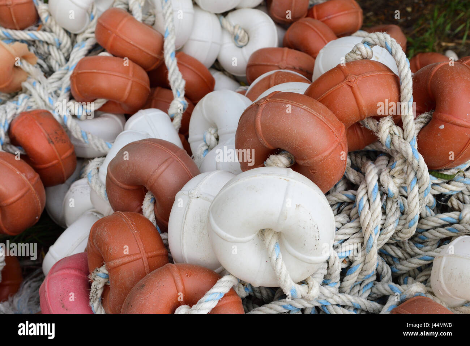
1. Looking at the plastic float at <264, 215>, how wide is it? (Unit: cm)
About 12.8cm.
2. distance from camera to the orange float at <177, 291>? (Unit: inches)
About 26.2in.
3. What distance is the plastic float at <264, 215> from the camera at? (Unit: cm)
About 62.9cm.
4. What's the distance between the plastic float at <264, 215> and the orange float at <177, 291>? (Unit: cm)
About 12.9cm.
